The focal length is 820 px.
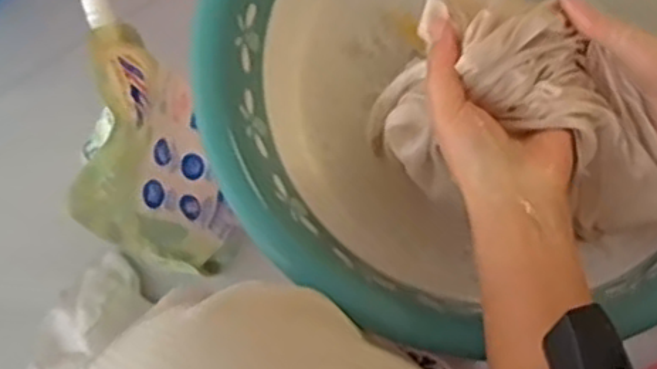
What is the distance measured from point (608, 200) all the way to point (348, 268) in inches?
6.29

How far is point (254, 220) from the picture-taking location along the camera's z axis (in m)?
0.492

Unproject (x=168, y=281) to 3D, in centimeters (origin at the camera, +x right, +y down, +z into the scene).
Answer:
(-15.1, 9.3, 89.0)

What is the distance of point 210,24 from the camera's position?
1.681ft

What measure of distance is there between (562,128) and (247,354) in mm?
206

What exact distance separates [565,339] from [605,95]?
17.6cm

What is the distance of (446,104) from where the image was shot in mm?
442

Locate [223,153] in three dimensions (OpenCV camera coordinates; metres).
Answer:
(-0.057, -0.019, 0.498)

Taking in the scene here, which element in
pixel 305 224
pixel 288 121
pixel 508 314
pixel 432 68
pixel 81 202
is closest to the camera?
pixel 508 314

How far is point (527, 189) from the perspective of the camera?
0.424 meters

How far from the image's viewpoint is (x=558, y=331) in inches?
14.02

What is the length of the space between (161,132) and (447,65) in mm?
359

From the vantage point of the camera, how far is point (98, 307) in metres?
0.841

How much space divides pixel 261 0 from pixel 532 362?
0.974ft

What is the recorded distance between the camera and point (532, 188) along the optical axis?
424 millimetres

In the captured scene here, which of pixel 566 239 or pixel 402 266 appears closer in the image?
pixel 566 239

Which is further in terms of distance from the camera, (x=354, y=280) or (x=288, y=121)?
(x=288, y=121)

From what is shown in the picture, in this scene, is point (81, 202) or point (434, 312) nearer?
point (434, 312)

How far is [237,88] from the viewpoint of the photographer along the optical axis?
1.705 feet

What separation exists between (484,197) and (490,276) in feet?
0.135

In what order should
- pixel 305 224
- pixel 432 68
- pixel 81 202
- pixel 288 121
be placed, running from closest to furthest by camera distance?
pixel 432 68
pixel 305 224
pixel 288 121
pixel 81 202

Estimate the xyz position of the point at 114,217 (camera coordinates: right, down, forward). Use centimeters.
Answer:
(-15.8, 2.2, 69.3)

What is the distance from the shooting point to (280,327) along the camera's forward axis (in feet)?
1.325
